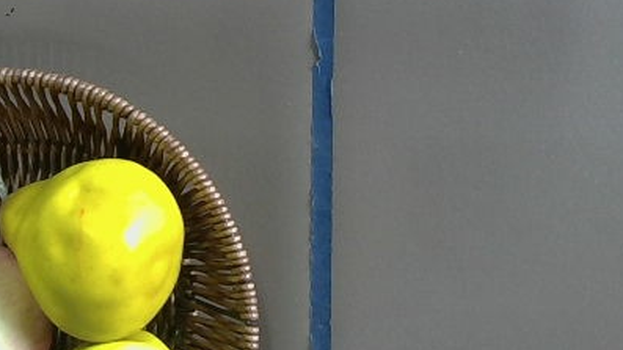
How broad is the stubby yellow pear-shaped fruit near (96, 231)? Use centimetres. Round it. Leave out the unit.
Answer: 7
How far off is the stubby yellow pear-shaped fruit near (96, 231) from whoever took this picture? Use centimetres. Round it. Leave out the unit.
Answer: 28
